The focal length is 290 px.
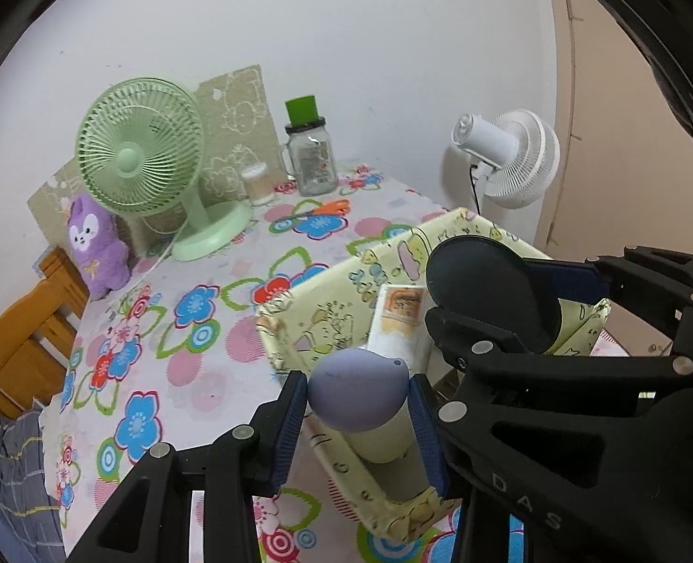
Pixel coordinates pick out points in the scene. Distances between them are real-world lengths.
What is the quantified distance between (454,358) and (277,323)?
0.121 m

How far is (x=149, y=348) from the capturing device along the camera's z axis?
0.309 metres

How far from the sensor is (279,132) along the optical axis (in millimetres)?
543

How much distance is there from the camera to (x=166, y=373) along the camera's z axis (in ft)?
0.899

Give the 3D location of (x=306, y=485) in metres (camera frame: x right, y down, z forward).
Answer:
(-0.031, 0.152, 0.175)

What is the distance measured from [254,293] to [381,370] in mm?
270

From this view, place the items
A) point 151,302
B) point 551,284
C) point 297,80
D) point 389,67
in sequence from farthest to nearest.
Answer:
point 389,67 > point 297,80 > point 151,302 > point 551,284

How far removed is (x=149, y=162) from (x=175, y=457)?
37.6cm

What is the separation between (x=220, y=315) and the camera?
329 millimetres

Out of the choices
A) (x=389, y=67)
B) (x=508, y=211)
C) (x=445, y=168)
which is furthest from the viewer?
(x=508, y=211)

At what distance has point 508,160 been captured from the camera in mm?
590

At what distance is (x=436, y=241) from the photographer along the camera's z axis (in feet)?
0.749

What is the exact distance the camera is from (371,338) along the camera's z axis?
200 mm

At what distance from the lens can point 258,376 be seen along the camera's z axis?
0.256 meters

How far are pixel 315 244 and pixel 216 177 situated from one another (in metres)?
0.321

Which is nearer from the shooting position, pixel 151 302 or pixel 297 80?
pixel 151 302

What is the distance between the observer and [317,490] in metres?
0.171

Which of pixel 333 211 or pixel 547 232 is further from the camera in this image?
pixel 547 232

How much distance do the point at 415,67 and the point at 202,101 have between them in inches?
19.53

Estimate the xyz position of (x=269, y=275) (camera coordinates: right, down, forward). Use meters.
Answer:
(-0.100, -0.008, 0.367)

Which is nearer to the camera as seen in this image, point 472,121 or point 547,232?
point 472,121

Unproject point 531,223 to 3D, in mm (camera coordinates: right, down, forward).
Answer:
(885, -297, 1157)

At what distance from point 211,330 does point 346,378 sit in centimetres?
25.9
